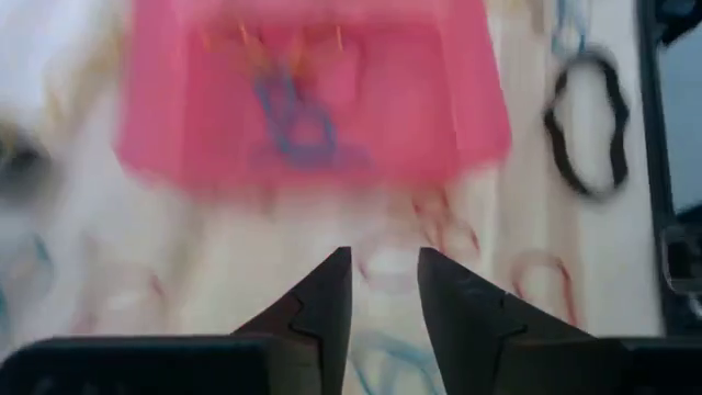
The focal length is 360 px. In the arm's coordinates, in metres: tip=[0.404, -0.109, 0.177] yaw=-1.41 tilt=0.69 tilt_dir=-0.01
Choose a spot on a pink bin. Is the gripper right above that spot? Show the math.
Pink bin: at (291, 92)
Spot straight below the gripper: (337, 297)
Gap right in the picture: about -0.043 m
Gap up in the picture: about 0.170 m
Picture right, in the arm's axes = (cos(yaw), sin(yaw)) = (cos(-1.41), sin(-1.41)) = (0.160, -0.987)
Picture up, in the arm's axes = (-sin(yaw), cos(yaw)) = (0.987, 0.160)
Move = gap right * picture right + gap up * picture up = -0.043 * (0.160, -0.987) + 0.170 * (0.987, 0.160) = (0.161, 0.070) m
Target = tip + move = (0.404, -0.109) + (0.161, 0.070) = (0.565, -0.039) m
Length of the move = sqrt(0.161^2 + 0.070^2) = 0.176 m
Lined up (within 0.02 m)? 0.176 >= 0.02, so no
